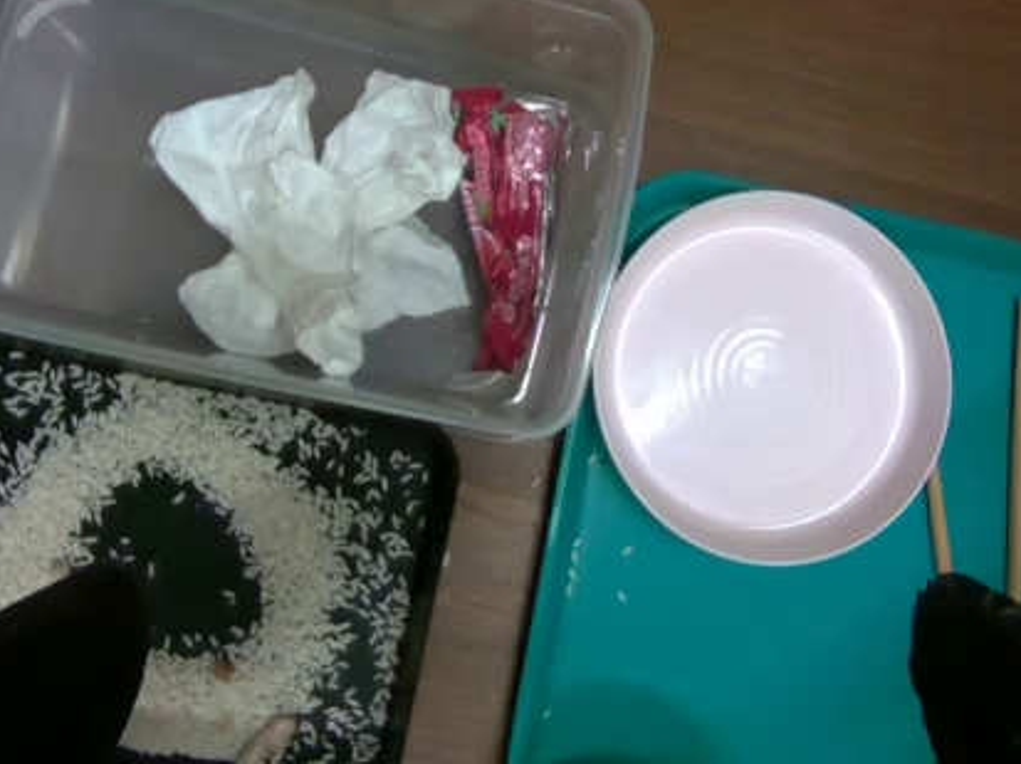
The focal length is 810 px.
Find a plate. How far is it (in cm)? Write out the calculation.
Location: (770, 372)
Edge pixels: (772, 194), (772, 562)
Size in the image = 562 - 194 = 368 px
Physical size ≈ 18.5 cm
Depth = focal length × physical size / size in the image = 810 × 18.5 / 368 = 40.7 cm
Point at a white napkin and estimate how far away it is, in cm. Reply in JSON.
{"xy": [337, 268], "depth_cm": 35.8}
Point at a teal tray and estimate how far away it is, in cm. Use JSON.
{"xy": [715, 661], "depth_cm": 40.4}
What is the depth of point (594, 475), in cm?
40.6
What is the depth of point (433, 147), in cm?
36.9
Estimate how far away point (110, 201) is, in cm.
38.9
